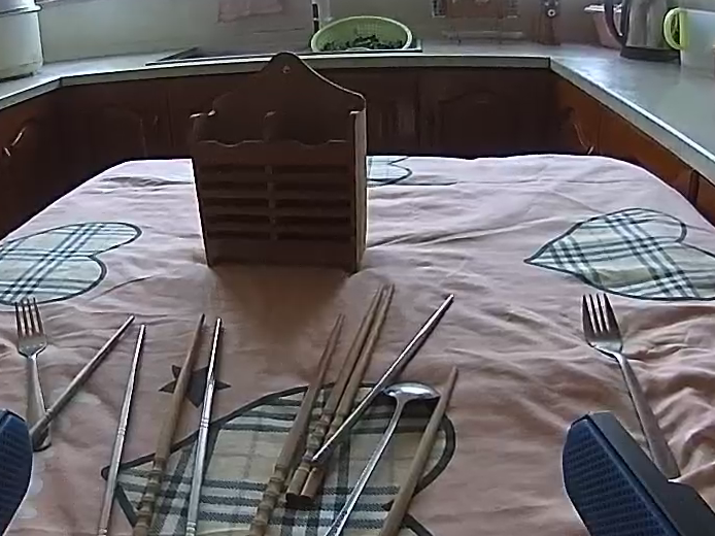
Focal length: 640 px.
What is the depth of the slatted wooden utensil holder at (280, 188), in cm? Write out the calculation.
Actual span: about 14.6 cm
Edges: (191, 163), (367, 163)
Apparent span = 367 - 191 = 176 px
Distance from the camera = focal length * actual span / apparent span = 640 * 14.6 / 176 = 53.1 cm
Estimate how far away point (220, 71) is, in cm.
162.2
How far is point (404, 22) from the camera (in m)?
1.96
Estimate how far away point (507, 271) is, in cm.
50.3
